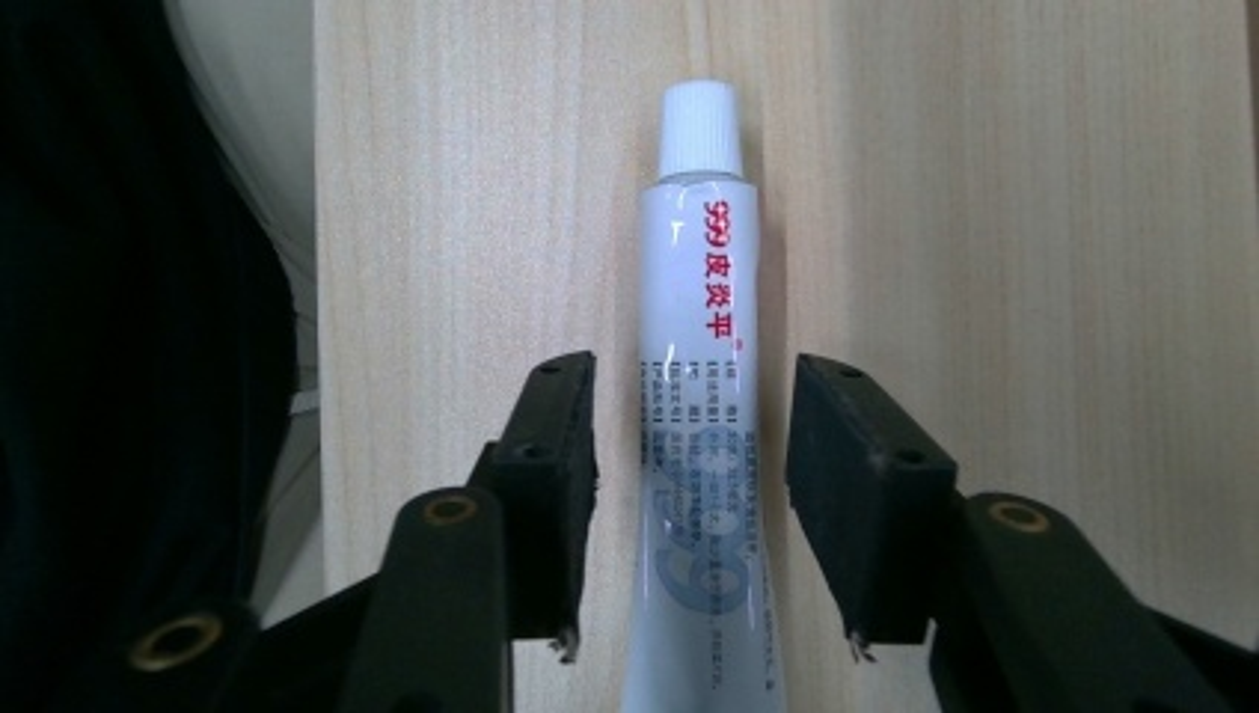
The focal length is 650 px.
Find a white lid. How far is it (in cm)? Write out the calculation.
Pixel: (702, 111)
Edges: (663, 129), (737, 129)
Size in pixels = 737 - 663 = 74 px
Real size ~ 1.3 cm
Depth = focal length * real size / size in pixels = 650 * 1.3 / 74 = 11.4 cm
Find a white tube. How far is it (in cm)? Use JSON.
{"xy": [705, 661], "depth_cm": 9.1}
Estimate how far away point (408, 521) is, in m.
0.07
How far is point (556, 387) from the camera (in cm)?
8.9
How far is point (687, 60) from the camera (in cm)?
12.7
